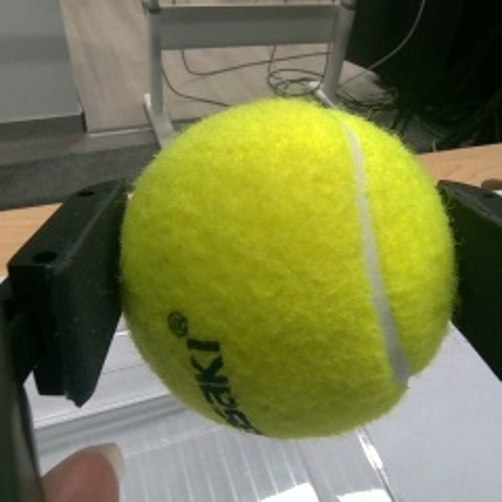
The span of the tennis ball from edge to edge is 6.5 centimetres.
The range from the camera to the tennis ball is 7.3 centimetres.
